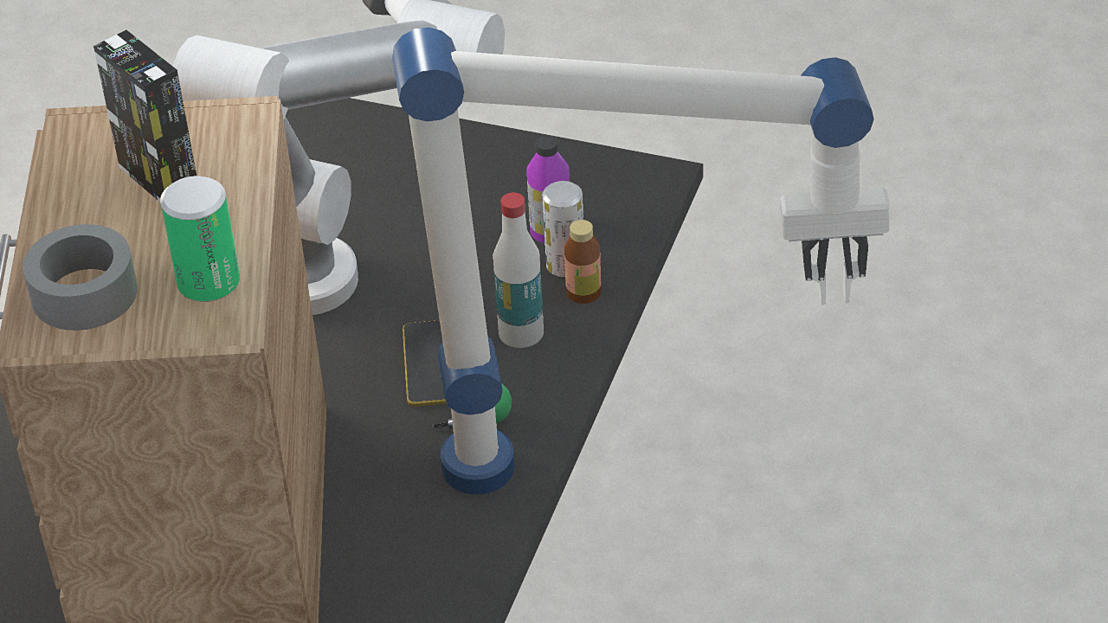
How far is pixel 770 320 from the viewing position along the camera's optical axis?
13.906ft

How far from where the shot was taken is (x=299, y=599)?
8.723 ft

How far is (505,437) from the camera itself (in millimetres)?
2945

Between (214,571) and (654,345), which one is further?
(654,345)

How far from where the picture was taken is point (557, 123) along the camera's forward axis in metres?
4.669

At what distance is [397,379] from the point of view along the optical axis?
3075 mm

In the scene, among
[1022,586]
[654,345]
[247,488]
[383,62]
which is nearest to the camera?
[247,488]

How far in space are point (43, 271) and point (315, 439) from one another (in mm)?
528

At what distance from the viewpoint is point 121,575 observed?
8.590 ft

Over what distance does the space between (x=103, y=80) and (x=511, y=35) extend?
241.7 cm

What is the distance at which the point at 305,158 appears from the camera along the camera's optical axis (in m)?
3.017

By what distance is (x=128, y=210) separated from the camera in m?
2.559

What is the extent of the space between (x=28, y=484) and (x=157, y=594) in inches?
8.18

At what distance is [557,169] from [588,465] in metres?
0.938

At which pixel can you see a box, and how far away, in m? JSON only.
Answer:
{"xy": [144, 112], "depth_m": 2.474}

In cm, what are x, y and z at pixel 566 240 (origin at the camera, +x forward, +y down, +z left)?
(315.4, -9.4, -1.7)

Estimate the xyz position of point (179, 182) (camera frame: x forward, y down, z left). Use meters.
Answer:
(2.401, -0.132, 0.381)

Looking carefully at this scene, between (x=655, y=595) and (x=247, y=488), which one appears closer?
(x=247, y=488)
